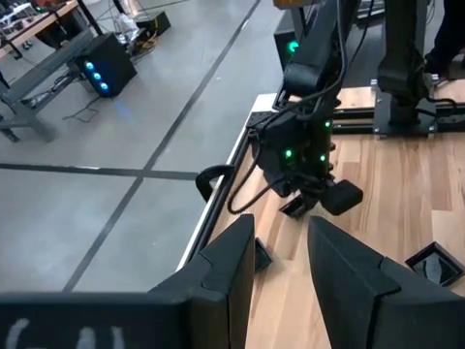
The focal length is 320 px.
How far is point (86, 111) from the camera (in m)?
3.26
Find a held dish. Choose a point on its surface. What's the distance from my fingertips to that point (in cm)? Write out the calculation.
Where the fingertips would meet: pixel (286, 232), depth ≈ 11.0 cm
Held dish: pixel (339, 197), depth ≈ 47.1 cm
Forward = object depth − fingertip depth = 47.1 − 11.0 = 36.1 cm
Right of the fingertips ≈ 11.3 cm
Down from the fingertips ≈ 1.1 cm
Total distance = √(forward² + right² + down²) = √(36.1² + 11.3² + 1.1²) = 37.8 cm
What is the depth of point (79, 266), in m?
1.86
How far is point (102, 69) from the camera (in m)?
3.13
